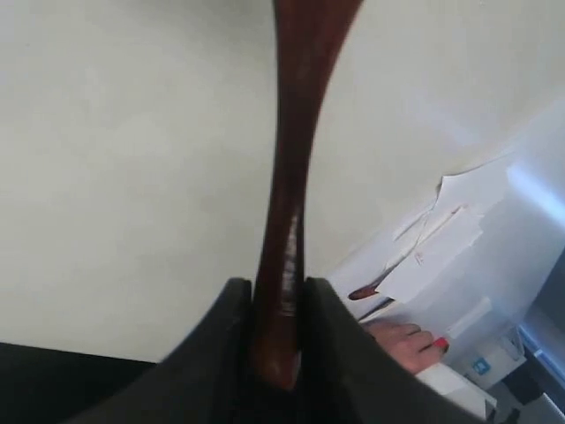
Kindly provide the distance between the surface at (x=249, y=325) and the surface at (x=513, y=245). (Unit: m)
Estimated: 0.799 metres.
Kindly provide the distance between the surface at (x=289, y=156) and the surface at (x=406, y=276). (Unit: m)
Estimated: 0.511 metres.
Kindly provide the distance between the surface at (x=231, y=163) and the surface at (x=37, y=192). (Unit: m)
Estimated: 0.104 metres.
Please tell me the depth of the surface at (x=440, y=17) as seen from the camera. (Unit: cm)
It's about 27.3 centimetres away.
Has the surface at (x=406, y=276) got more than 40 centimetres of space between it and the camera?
Yes.
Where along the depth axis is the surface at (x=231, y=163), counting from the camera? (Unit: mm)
Depth: 266 millimetres.
